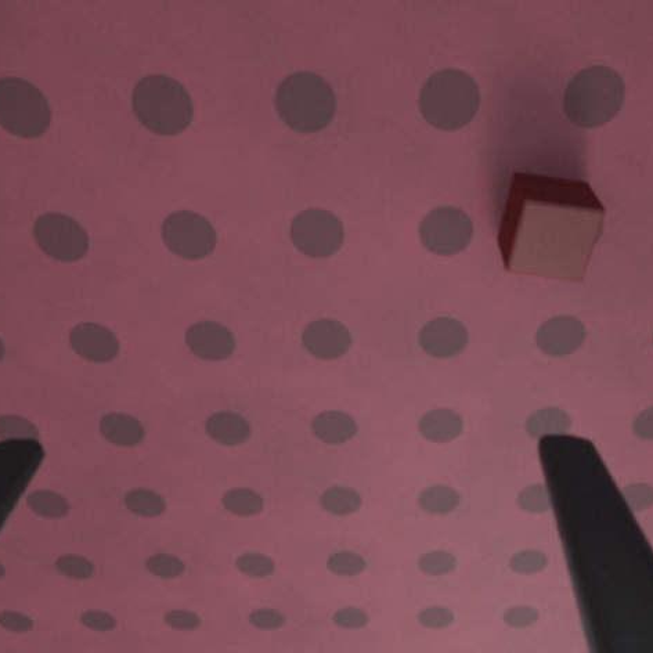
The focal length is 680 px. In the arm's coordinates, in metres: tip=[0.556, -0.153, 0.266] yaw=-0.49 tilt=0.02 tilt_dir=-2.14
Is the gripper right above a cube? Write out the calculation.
Cube: at (549, 226)
Going straight down, the gripper lands at: (357, 82)
Gap right in the image ≈ 0.071 m
Gap up in the image ≈ -0.045 m
Image right, in the arm's axes = (cos(yaw), sin(yaw)) = (cos(-0.49), sin(-0.49)) = (0.882, -0.471)
Image up, in the arm's axes = (-sin(yaw), cos(yaw)) = (0.471, 0.882)
Move = gap right × image right + gap up × image up = 0.071 × (0.882, -0.471) + (-0.045) × (0.471, 0.882) = (0.041, -0.073) m
Target = tip + move = (0.556, -0.153) + (0.041, -0.073) = (0.597, -0.226) m
Length of the move = √(0.041² + (-0.073)²) = 0.084 m
Lined up (within 0.02 m)? 0.084 ≥ 0.02, so no
